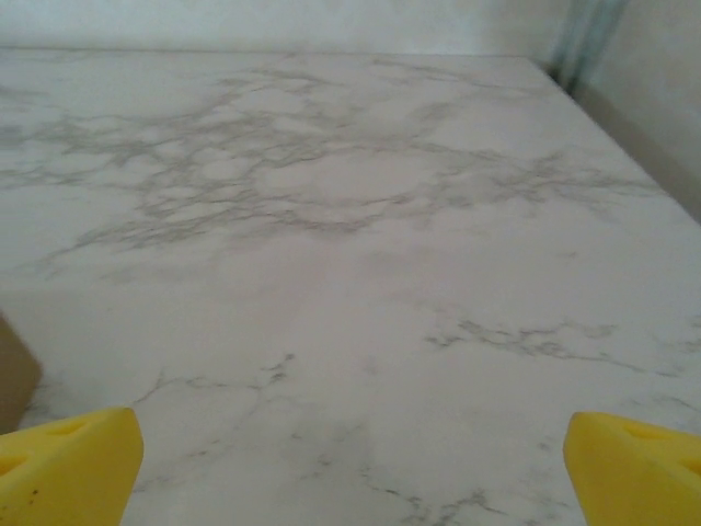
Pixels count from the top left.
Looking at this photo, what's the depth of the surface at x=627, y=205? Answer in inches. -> Roughly 11.3 inches.
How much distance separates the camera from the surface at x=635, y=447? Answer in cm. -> It's about 7.3 centimeters away.
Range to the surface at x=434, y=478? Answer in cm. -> Somewhere near 16.0 centimeters.
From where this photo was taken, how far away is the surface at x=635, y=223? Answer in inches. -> I'd say 10.8 inches.
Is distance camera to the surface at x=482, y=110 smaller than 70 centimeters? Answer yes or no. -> yes
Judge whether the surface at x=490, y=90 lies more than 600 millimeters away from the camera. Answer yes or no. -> no
